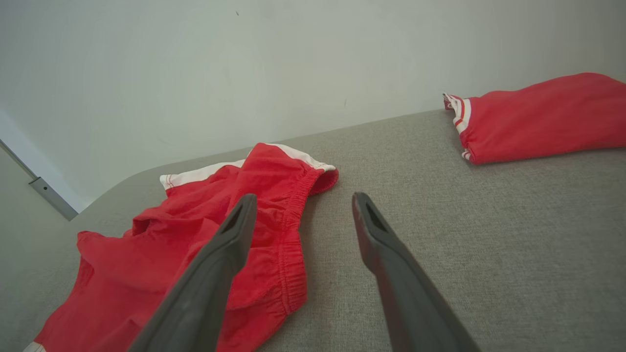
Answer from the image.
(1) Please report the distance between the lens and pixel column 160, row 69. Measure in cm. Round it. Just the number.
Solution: 59
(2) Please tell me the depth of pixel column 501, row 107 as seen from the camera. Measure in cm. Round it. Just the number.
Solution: 27
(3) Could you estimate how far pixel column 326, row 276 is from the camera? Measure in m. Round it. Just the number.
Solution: 0.19
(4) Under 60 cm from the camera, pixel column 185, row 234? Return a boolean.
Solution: True
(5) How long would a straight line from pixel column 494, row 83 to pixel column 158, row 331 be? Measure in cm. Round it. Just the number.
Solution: 63
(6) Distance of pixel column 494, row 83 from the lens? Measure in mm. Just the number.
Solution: 483
